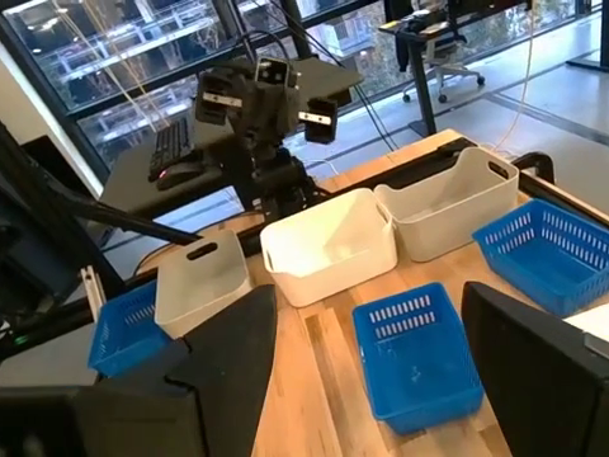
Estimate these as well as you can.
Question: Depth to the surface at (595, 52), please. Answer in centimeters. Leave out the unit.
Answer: 314.2

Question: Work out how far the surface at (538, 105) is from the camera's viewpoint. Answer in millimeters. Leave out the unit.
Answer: 2787

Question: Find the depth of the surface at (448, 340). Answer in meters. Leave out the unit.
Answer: 0.471

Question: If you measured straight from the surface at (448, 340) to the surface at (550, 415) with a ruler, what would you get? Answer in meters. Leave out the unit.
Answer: 0.436

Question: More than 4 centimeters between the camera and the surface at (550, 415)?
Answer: yes

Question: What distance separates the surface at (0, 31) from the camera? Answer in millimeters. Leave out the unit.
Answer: 3086

